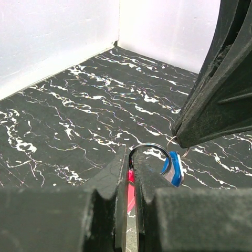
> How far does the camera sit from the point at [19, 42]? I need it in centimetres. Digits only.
53.4
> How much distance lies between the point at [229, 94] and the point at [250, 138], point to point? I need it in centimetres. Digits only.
40.5
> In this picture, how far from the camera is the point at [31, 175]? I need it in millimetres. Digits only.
360
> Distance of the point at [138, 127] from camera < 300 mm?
Nope
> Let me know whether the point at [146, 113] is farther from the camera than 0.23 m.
Yep
